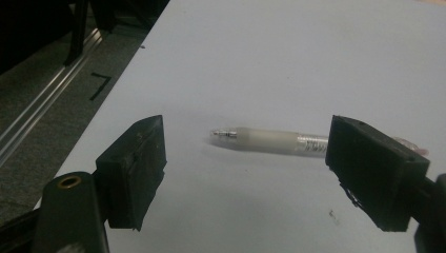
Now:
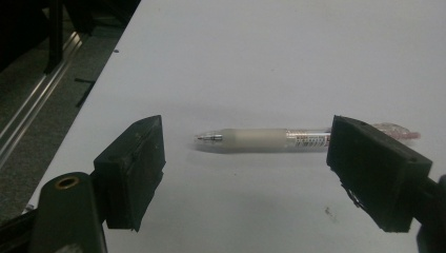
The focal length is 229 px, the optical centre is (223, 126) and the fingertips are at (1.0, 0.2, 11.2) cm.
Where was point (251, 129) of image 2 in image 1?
[264, 130]
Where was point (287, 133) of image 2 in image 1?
[298, 137]
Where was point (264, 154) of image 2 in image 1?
[275, 155]
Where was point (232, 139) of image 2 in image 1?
[246, 137]
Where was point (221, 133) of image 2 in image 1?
[236, 130]
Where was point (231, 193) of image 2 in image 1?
[241, 188]
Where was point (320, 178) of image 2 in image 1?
[326, 182]
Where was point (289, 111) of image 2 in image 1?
[301, 117]
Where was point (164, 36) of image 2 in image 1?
[187, 37]
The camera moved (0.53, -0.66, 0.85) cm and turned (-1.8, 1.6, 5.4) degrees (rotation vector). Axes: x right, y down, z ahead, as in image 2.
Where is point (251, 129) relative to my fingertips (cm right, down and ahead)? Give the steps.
Match in image 1: (264, 130)
Lens distortion: small
Corrected for the turn = (264, 130) rotated by (1.8, -1.6, -5.4) degrees = (257, 119)
Parallax in y = 119 − 129 = -10 px
Pixels from centre = 119 − 126 = -7 px
Depth = (focal length × move down − pixels from centre × move ahead) / parallax = (229 × (-0.66) − (-7) × 0.85) / (-10) = (-151.14 − (-5.95)) / (-10) = -145.19 / (-10) = 14.5 cm
Right of the camera = (x − centre x) × depth / focal length = (251 − 223) × 14.5 / 229 = 1.8 cm
Down from the camera = (y − centre y) × depth / focal length = (129 − 126) × 14.5 / 229 = 0.2 cm
Offset = (right, down, depth) − fingertips = (1.8, 0.2, 14.5) − (1.0, 0.2, 11.2) = (0.8, 0.0, 3.3) cm
Is that point where the fingertips would close? no
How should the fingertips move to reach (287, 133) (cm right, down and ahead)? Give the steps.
Match in image 1: (298, 137)
Lens distortion: small
Corrected for the turn = (298, 137) rotated by (1.8, -1.6, -5.4) degrees = (291, 123)
Parallax in y = 123 − 133 = -10 px
Pixels from centre = 123 − 126 = -3 px
Depth = (focal length × move down − pixels from centre × move ahead) / parallax = (229 × (-0.66) − (-3) × 0.85) / (-10) = (-151.14 − (-2.55)) / (-10) = -148.59 / (-10) = 14.9 cm
Right of the camera = (x − centre x) × depth / focal length = (287 − 223) × 14.9 / 229 = 4.2 cm
Down from the camera = (y − centre y) × depth / focal length = (133 − 126) × 14.9 / 229 = 0.5 cm
Offset = (right, down, depth) − fingertips = (4.2, 0.5, 14.9) − (1.0, 0.2, 11.2) = (3.2, 0.3, 3.7) cm
Is that point where the fingertips would close? no
